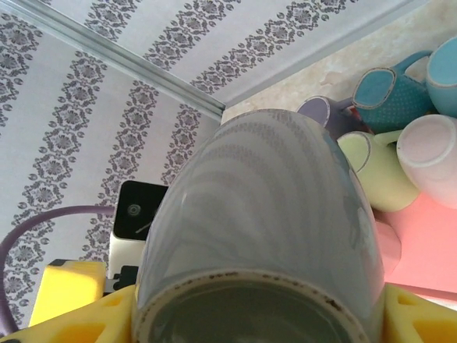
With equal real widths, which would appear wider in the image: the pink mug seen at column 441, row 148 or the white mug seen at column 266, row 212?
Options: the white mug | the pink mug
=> the white mug
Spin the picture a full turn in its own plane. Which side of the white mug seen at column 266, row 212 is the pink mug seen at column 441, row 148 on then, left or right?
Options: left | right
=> right
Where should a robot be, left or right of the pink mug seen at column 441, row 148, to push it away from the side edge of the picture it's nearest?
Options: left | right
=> right
